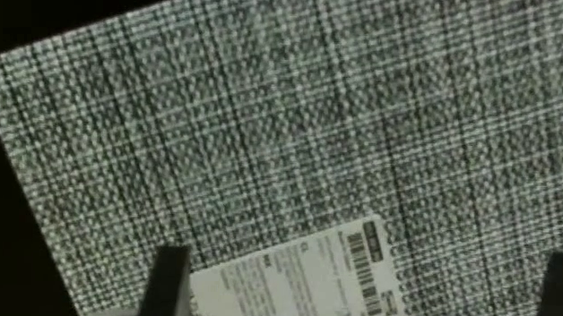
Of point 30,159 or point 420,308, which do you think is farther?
point 420,308

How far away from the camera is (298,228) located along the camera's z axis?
0.20m

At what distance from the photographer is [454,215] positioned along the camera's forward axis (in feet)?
0.68

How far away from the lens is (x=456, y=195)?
0.20 metres

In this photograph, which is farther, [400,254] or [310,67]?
[400,254]

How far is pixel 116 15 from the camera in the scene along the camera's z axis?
171mm

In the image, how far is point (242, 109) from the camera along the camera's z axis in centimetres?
18.4

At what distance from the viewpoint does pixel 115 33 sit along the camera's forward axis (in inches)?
6.78

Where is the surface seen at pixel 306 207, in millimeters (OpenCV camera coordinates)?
(7, 15, 196)

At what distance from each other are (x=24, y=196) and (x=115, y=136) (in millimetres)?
31

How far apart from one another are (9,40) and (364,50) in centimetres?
9.4

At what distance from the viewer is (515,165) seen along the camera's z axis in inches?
8.05

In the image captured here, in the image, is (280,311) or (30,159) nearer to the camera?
(30,159)

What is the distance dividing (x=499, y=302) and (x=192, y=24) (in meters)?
0.13

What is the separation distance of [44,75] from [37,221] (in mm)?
41

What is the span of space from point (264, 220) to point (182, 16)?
0.06 metres

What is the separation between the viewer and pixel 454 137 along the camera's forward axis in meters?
0.20

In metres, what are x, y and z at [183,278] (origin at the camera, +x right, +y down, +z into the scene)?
(-0.022, 0.027, 0.144)

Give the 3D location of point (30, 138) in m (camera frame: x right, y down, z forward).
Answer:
(-0.068, -0.005, 0.174)

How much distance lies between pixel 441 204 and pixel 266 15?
7.8 centimetres

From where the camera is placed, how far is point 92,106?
0.578 ft
